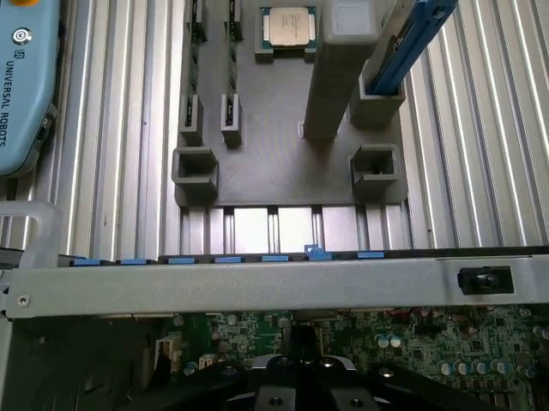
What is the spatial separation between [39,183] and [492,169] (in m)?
0.424

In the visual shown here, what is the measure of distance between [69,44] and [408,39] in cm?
32.9

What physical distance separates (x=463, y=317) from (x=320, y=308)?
197mm

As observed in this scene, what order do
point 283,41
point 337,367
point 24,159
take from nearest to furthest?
point 337,367
point 24,159
point 283,41

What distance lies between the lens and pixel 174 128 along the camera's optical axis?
326 mm

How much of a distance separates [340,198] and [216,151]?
121 mm

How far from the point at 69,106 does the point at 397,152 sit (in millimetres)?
310

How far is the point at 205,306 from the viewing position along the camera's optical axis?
119 millimetres

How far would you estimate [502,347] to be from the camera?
0.256m

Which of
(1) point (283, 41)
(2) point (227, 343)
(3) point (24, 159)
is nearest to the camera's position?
(2) point (227, 343)

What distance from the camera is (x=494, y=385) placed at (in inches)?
9.82

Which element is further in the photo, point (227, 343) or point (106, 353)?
point (227, 343)

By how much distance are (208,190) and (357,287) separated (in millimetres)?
188

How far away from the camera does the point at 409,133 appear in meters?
0.323

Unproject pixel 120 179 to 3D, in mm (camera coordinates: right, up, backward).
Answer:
(-143, 28, -313)

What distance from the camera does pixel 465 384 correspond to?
250mm

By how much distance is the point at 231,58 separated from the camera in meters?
0.309

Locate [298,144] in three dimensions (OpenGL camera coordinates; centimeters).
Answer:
(2.2, 6.1, -31.4)

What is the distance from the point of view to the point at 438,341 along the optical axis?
0.846ft

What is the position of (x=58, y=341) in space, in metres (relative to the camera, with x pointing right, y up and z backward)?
(-0.094, -0.058, -0.146)

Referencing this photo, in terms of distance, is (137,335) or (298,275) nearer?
(298,275)

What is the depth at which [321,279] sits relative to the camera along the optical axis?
121mm

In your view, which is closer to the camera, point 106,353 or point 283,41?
point 106,353
